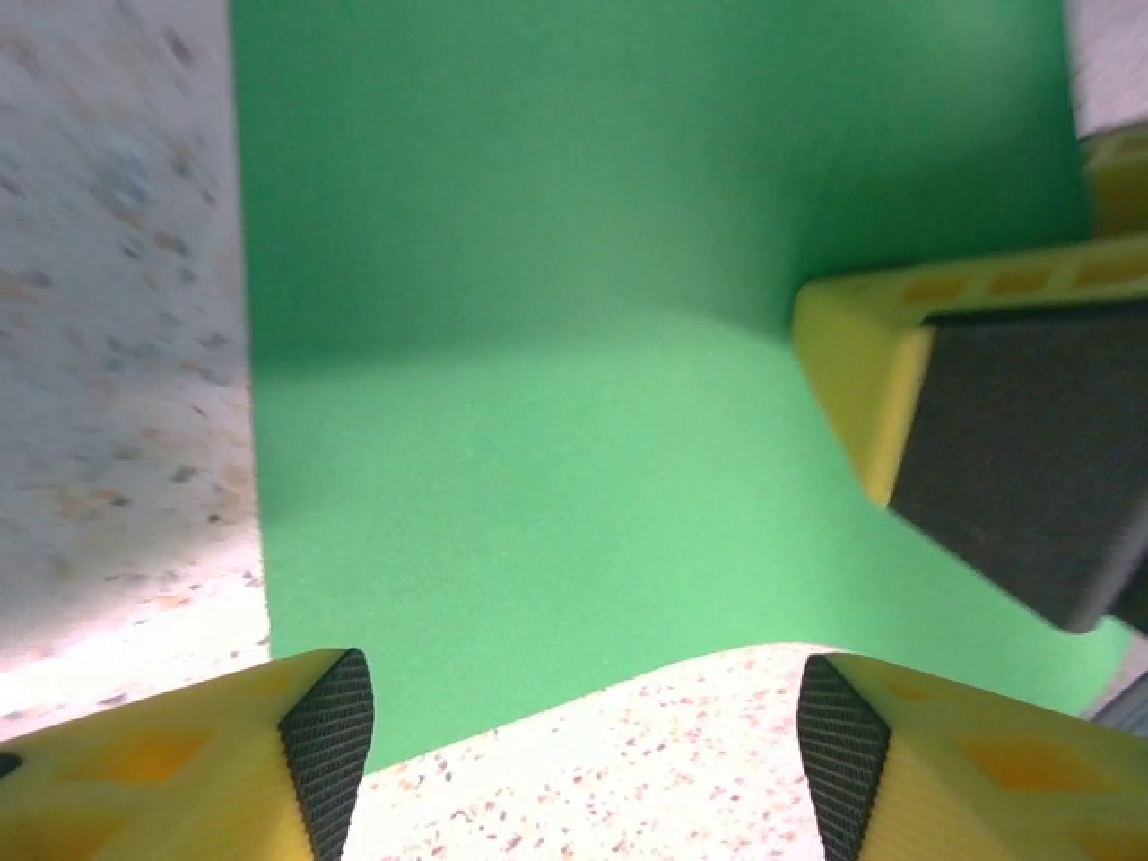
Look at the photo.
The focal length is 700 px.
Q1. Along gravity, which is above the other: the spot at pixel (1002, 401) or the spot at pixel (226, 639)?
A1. spot at pixel (1002, 401)

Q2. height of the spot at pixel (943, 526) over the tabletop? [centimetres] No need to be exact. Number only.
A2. 6

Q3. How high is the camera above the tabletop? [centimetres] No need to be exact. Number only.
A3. 11

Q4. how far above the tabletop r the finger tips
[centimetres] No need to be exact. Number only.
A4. 5

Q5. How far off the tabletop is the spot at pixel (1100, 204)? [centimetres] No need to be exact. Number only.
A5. 5

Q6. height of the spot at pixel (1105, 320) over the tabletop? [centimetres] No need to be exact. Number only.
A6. 8

